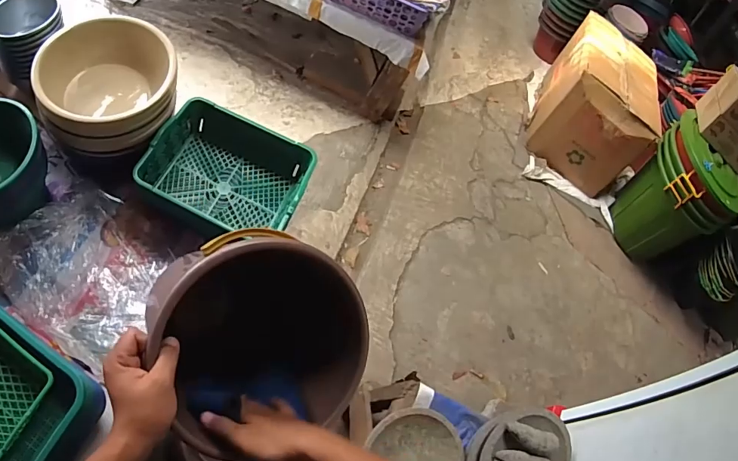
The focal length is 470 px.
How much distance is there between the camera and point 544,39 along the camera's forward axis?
2.506 metres

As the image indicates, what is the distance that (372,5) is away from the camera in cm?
147.5

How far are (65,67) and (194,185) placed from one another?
404 millimetres

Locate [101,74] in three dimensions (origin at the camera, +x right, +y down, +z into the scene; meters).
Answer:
(-0.595, -0.359, 0.888)

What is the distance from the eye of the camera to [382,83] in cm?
174.0

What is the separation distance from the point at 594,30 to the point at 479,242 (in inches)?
47.50

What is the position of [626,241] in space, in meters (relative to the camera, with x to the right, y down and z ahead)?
(1.304, 0.073, 2.067)

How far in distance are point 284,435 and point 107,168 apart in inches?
32.46

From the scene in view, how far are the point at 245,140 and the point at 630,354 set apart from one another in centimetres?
192.5

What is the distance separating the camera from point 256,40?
1.923 meters

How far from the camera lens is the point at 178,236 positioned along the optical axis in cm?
99.2

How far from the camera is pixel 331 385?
54.6 cm

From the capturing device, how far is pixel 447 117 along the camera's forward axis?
2087 mm

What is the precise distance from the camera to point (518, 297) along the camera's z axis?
1810mm

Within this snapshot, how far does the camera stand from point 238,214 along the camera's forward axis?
1.007 meters

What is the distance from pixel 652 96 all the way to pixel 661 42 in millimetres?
1873

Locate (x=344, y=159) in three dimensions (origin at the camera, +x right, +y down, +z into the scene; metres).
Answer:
(-0.094, -0.277, 1.802)
